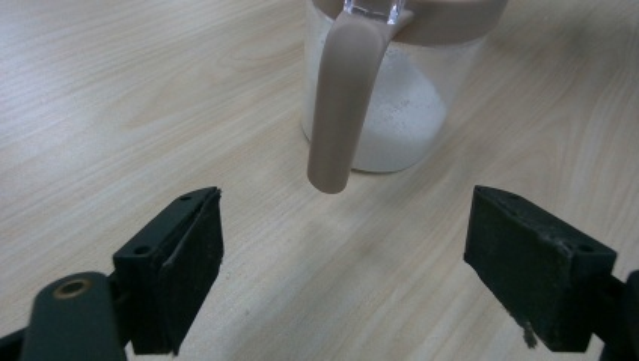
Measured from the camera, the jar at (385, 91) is 13.4 centimetres away.
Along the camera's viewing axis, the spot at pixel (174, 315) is 6.8 centimetres out.
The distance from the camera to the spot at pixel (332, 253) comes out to 14.6 centimetres.
